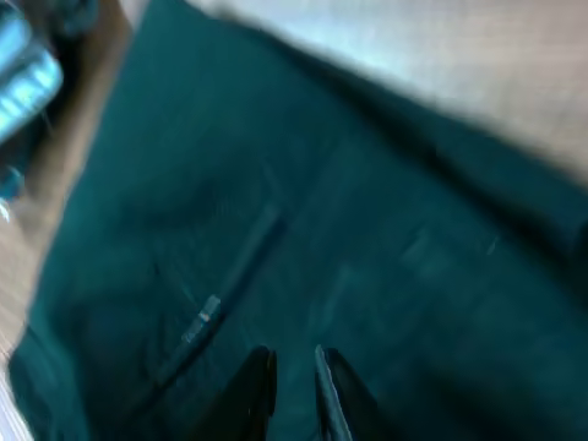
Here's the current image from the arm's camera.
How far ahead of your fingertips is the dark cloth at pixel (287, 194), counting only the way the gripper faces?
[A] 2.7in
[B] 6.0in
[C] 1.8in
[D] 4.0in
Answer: D
